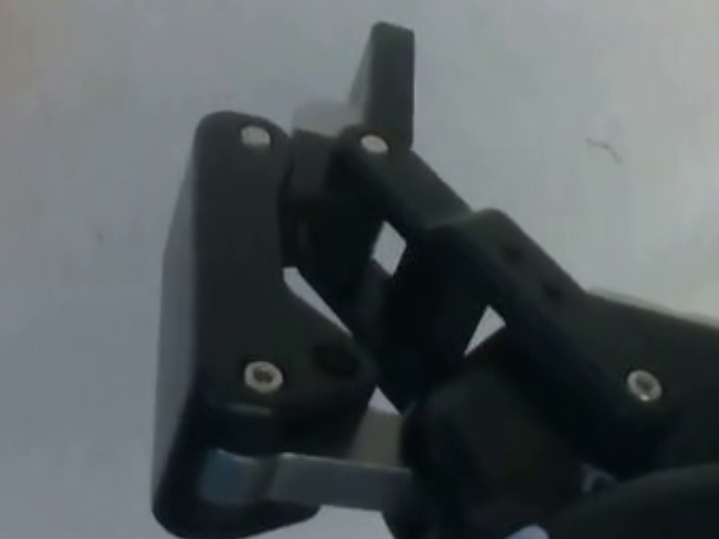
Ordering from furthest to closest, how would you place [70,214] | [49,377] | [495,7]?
[49,377], [70,214], [495,7]

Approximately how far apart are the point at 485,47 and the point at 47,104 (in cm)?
14.3

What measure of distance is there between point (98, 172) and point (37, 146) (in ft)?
0.069

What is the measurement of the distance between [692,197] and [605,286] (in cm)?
4.8

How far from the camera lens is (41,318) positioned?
479 millimetres

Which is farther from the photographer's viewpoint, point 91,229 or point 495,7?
point 91,229

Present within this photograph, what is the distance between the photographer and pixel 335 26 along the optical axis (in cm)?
41.4

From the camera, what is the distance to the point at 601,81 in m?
0.432

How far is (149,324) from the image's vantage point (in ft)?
1.586

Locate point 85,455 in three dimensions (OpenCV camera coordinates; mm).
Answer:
(-109, 75, 523)

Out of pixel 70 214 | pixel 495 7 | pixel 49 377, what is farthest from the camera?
pixel 49 377

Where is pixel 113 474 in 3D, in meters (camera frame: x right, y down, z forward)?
(-0.100, 0.084, 0.531)

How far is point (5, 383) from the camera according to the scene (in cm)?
49.7

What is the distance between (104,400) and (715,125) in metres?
0.252

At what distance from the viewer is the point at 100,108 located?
0.428 meters

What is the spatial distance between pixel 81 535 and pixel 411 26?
0.270 m

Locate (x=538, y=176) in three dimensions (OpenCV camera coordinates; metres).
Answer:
(0.063, -0.033, 0.454)

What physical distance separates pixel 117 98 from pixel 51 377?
126mm

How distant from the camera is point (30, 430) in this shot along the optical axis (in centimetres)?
51.2

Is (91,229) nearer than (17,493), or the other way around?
(91,229)

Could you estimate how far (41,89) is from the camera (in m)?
0.422

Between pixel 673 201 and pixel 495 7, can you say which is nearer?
pixel 495 7

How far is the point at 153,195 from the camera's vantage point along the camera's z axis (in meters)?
0.449
